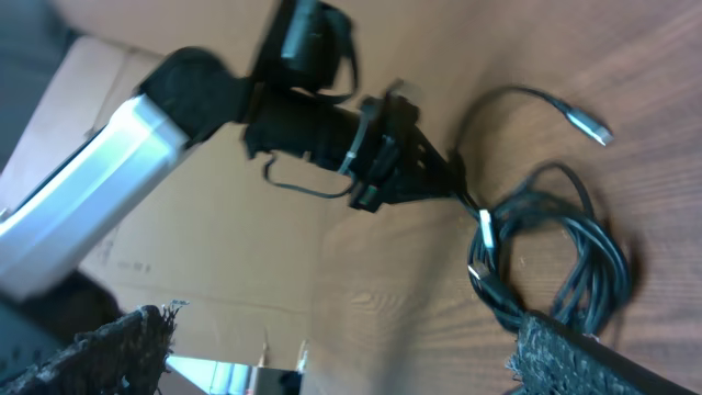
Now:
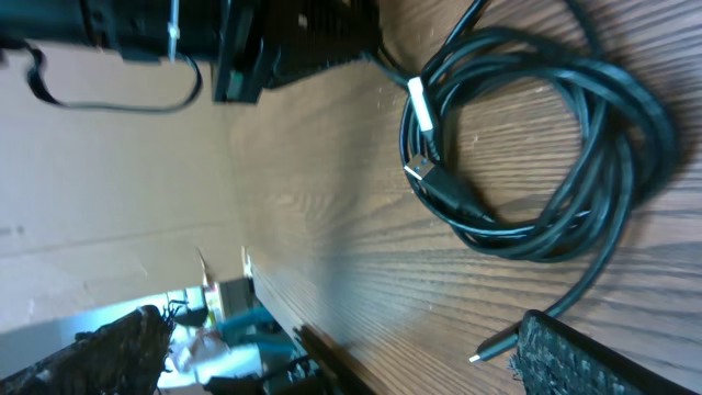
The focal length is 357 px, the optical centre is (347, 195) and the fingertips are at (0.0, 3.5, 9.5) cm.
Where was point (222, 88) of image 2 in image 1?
[358, 196]
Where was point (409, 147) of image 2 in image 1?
[474, 255]
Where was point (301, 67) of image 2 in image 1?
[413, 192]
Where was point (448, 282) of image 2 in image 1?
[489, 375]
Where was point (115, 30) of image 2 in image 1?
[323, 151]
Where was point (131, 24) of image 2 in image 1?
[330, 149]
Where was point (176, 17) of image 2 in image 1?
[355, 148]
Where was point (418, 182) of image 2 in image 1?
[477, 280]
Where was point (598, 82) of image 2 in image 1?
[586, 229]
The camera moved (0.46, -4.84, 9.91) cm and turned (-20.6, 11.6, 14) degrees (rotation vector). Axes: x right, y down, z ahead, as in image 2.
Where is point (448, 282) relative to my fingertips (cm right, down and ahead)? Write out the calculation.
In image 1: (489, 375)
Lens distortion: small
With the camera's turn undone = (489, 375) rotated by (20.6, -11.6, -14) degrees = (421, 204)
Shift in y = 204 − 282 = -78 px
Pixels from centre = 204 − 195 = 9 px
Depth = (focal length × move down − pixels from centre × move ahead) ÷ shift = (357 × (-4.84) − 9 × 9.91) ÷ (-78) = (-1727.88 − 89.19) ÷ (-78) = -1817.07 ÷ (-78) = 23.3 cm
Right of the camera = (x − centre x) × depth ÷ focal length = (448 − 347) × 23.3 ÷ 357 = 6.6 cm
Down from the camera = (y − centre y) × depth ÷ focal length = (282 − 195) × 23.3 ÷ 357 = 5.7 cm
From the fingertips = (right, down, depth) − fingertips = (6.6, 5.7, 23.3) − (0.0, 3.5, 9.5) = (6.6, 2.2, 13.8) cm
Would closing now pinch that exact spot? no
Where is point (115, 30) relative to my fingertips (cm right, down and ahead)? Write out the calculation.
In image 1: (323, 151)
Lens distortion: small
With the camera's turn undone = (323, 151) rotated by (20.6, -11.6, -14) degrees = (212, 23)
Shift in x = 212 − 115 = 97 px
Pixels from centre = 212 − 347 = -135 px
Depth = (focal length × move right − pixels from centre × move ahead) ÷ shift = (357 × 0.46 − (-135) × 9.91) ÷ 97 = (164.22 − (-1337.85)) ÷ 97 = 1502.07 ÷ 97 = 15.5 cm
Right of the camera ≈ -10.2 cm
Down from the camera ≈ -7.3 cm
From the fingertips = (right, down, depth) − fingertips = (-10.2, -7.3, 15.5) − (0.0, 3.5, 9.5) = (-10.2, -10.8, 6.0) cm
Would closing now pinch that exact spot? no
